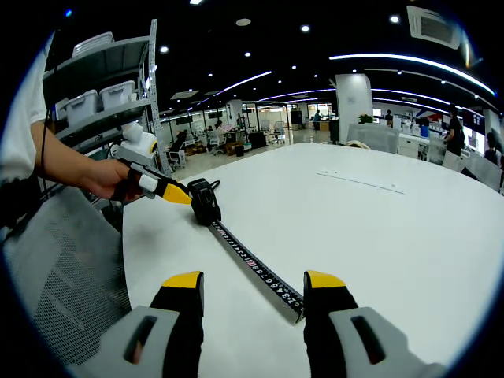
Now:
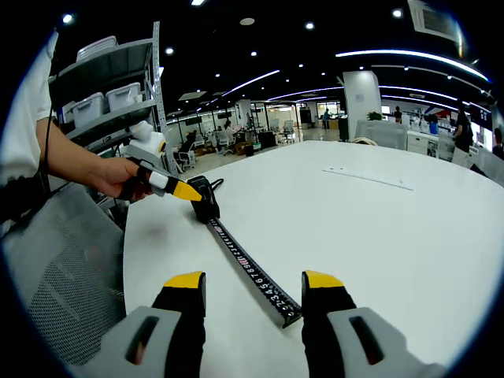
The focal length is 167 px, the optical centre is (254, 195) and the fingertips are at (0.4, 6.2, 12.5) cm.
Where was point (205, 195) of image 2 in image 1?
[207, 198]
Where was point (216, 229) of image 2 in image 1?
[220, 231]
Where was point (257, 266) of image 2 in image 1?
[266, 267]
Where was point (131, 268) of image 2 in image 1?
[132, 269]
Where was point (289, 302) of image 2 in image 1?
[300, 299]
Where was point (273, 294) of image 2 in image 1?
[284, 292]
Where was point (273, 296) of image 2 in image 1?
[284, 294]
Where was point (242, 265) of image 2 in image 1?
[251, 267]
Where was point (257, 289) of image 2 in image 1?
[268, 288]
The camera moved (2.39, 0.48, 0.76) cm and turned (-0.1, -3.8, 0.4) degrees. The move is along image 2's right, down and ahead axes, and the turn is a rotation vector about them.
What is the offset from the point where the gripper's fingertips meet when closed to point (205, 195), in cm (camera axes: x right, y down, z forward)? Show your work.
In image 1: (207, 198)
Lens distortion: small
With the camera's turn undone = (207, 198) rotated by (0.1, 3.8, -0.4) degrees = (219, 198)
Parallax in x = 219 - 205 = 14 px
Pixels from centre = 219 - 254 = -35 px
Depth = (focal length * move right - pixels from centre * move ahead) / parallax = (167 * 2.39 - (-35) * 0.76) / 14 = (399.13 - (-26.6)) / 14 = 425.73 / 14 = 30.4 cm
Right of the camera: about -9.2 cm
Down from the camera: about 0.1 cm
From the fingertips = (right, down, depth) - fingertips = (-9.2, 0.1, 30.4) - (0.4, 6.2, 12.5) = (-9.6, -6.1, 17.9) cm
Between the fingers? no
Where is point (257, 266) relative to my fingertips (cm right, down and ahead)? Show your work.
In image 1: (266, 267)
Lens distortion: small
With the camera's turn undone = (266, 267) rotated by (0.1, 3.8, -0.4) degrees = (278, 267)
Parallax in x = 278 - 257 = 21 px
Pixels from centre = 278 - 254 = 24 px
Depth = (focal length * move right - pixels from centre * move ahead) / parallax = (167 * 2.39 - 24 * 0.76) / 21 = (399.13 - 18.24) / 21 = 380.89 / 21 = 18.1 cm
Right of the camera: about 0.4 cm
Down from the camera: about 8.3 cm
From the fingertips = (right, down, depth) - fingertips = (0.4, 8.3, 18.1) - (0.4, 6.2, 12.5) = (0.0, 2.1, 5.6) cm
Between the fingers? no
